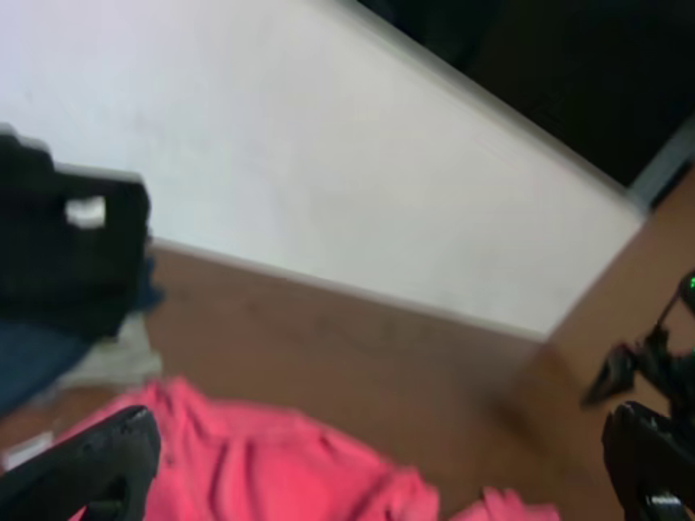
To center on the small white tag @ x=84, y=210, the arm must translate left.
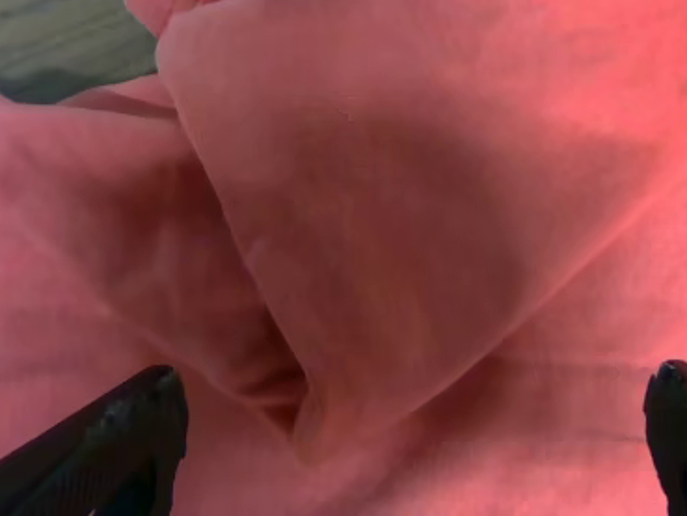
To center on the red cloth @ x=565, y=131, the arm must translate right.
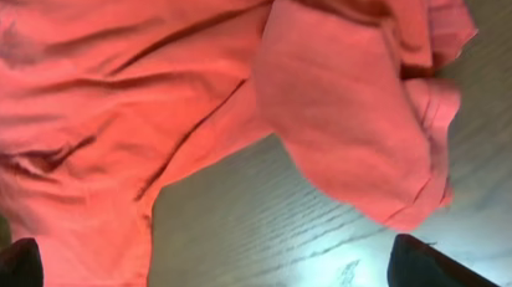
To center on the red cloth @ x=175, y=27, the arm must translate left.
